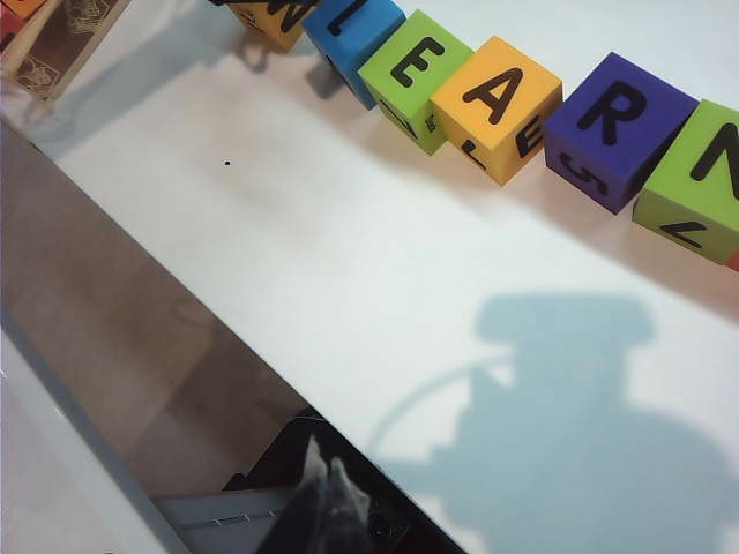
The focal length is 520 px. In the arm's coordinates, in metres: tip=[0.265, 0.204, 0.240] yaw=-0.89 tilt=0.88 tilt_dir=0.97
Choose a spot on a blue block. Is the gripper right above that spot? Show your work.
Blue block: at (606, 137)
Spot straight below the gripper: (489, 449)
Offset right in the image ≈ 0.070 m
Offset up in the image ≈ 0.148 m
Image right, in the arm's axes = (cos(yaw), sin(yaw)) = (cos(-0.89), sin(-0.89)) = (0.629, -0.777)
Image up, in the arm's axes = (-sin(yaw), cos(yaw)) = (0.777, 0.629)
Move = offset right · image right + offset up · image up = 0.070 · (0.629, -0.777) + 0.148 · (0.777, 0.629) = (0.159, 0.039) m
New position = tip + move = (0.265, 0.204) + (0.159, 0.039) = (0.424, 0.243) m
Length of the move = √(0.159² + 0.039²) = 0.164 m
Lined up (within 0.02 m)? 0.164 ≥ 0.02, so no
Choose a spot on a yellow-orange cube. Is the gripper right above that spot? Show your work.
Yellow-orange cube: at (493, 106)
Spot straight below the gripper: (489, 449)
Offset right in the image ≈ 0.017 m
Offset up in the image ≈ 0.177 m
Image right, in the arm's axes = (cos(yaw), sin(yaw)) = (cos(-0.89), sin(-0.89)) = (0.629, -0.777)
Image up, in the arm's axes = (-sin(yaw), cos(yaw)) = (0.777, 0.629)
Move = offset right · image right + offset up · image up = 0.017 · (0.629, -0.777) + 0.177 · (0.777, 0.629) = (0.148, 0.098) m
New position = tip + move = (0.265, 0.204) + (0.148, 0.098) = (0.413, 0.302) m
Length of the move = √(0.148² + 0.098²) = 0.178 m
Lined up (within 0.02 m)? 0.178 ≥ 0.02, so no
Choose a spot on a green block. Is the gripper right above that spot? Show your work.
Green block: at (422, 54)
Spot straight below the gripper: (489, 449)
Offset right in the image ≈ -0.022 m
Offset up in the image ≈ 0.217 m
Image right, in the arm's axes = (cos(yaw), sin(yaw)) = (cos(-0.89), sin(-0.89)) = (0.629, -0.777)
Image up, in the arm's axes = (-sin(yaw), cos(yaw)) = (0.777, 0.629)
Move = offset right · image right + offset up · image up = -0.022 · (0.629, -0.777) + 0.217 · (0.777, 0.629) = (0.155, 0.154) m
New position = tip + move = (0.265, 0.204) + (0.155, 0.154) = (0.420, 0.358) m
Length of the move = √(0.155² + 0.154²) = 0.218 m
Lined up (within 0.02 m)? 0.218 ≥ 0.02, so no
